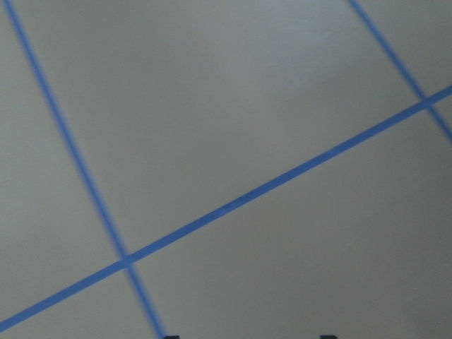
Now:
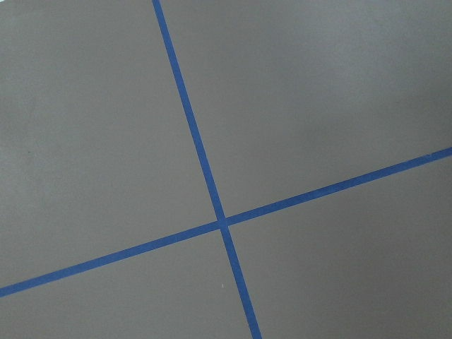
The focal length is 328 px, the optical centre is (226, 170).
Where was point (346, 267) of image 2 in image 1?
[261, 282]
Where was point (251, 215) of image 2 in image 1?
[157, 247]
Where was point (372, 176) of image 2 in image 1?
[276, 183]
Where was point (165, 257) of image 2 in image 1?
[73, 308]
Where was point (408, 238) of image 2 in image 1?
[319, 240]
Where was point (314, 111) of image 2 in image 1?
[209, 125]
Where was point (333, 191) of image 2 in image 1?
[238, 205]
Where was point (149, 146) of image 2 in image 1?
[41, 192]
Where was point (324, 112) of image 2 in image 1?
[219, 124]
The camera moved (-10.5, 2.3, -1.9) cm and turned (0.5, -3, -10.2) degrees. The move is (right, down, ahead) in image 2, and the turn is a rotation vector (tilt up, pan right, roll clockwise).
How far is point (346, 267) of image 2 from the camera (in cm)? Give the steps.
Match in image 1: (261, 282)
Lens distortion: small
Without the rotation = (261, 282) rotated by (-0.5, 3, 10.2) degrees = (258, 292)
Shift in x = 258 - 346 = -88 px
Pixels from centre = 258 - 226 = 32 px
Depth = (focal length · move right - pixels from centre · move ahead) / shift = (328 · (-10.5) - 32 · (-1.9)) / (-88) = (-3444 - (-60.8)) / (-88) = -3383.2 / (-88) = 38.4 cm
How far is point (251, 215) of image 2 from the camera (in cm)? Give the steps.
Match in image 1: (157, 247)
Lens distortion: small
Without the rotation = (157, 247) rotated by (-0.5, 3, 10.2) degrees = (162, 237)
Shift in x = 162 - 251 = -89 px
Pixels from centre = 162 - 226 = -64 px
Depth = (focal length · move right - pixels from centre · move ahead) / shift = (328 · (-10.5) - (-64) · (-1.9)) / (-89) = (-3444 - 121.6) / (-89) = -3565.6 / (-89) = 40.1 cm
